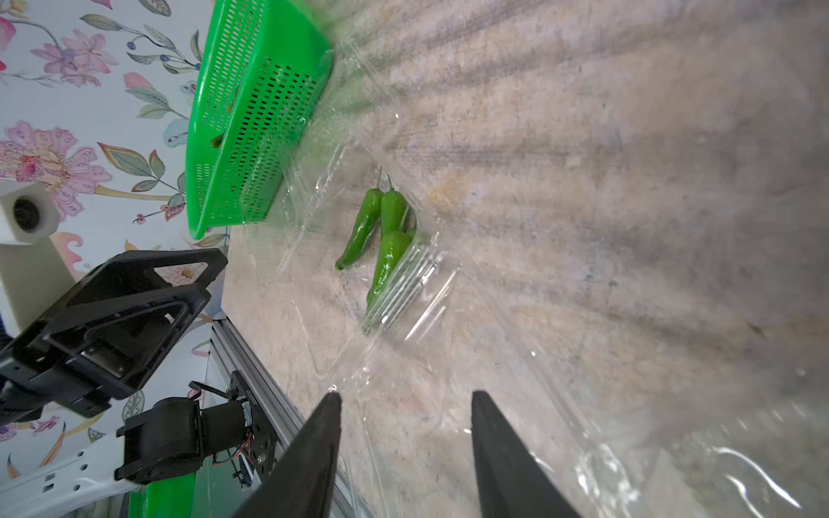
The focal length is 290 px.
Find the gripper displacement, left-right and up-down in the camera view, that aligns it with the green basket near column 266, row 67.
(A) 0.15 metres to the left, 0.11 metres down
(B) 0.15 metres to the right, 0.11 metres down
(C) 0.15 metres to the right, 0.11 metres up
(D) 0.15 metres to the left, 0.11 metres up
(D)
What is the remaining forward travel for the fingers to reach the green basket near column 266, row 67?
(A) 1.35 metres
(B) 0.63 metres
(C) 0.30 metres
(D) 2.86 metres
(C)
